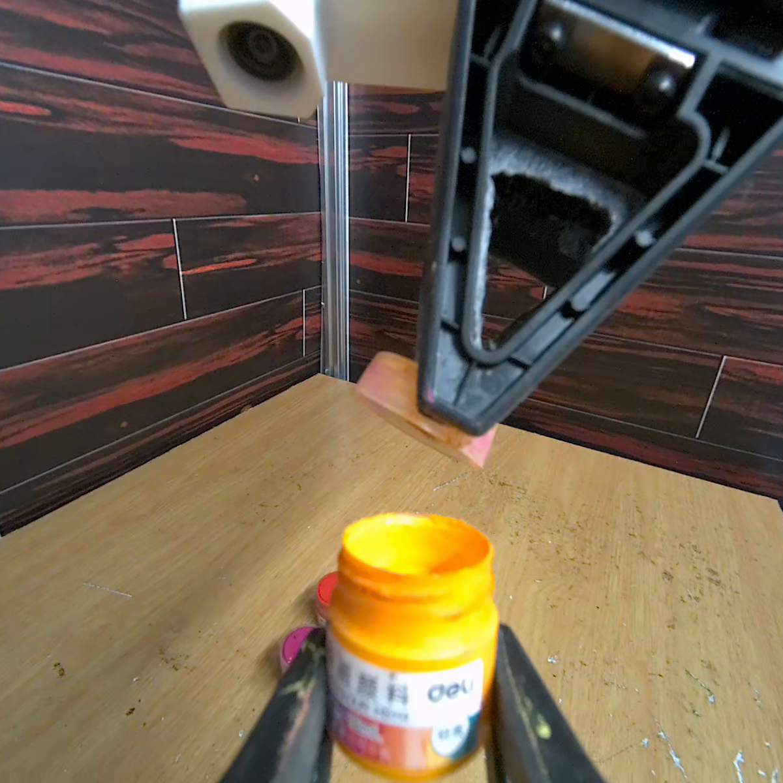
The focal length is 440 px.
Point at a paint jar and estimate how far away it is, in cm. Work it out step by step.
Location: (414, 615)
Edges: (327, 643), (495, 650)
Apparent size = √((495 - 327)² + (650 - 643)²) = 168 px
Real size ≈ 2.9 cm
Depth = focal length × real size / apparent size = 440 × 2.9 / 168 = 7.6 cm
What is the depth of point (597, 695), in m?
0.311
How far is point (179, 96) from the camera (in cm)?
46.3
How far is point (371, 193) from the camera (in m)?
0.683
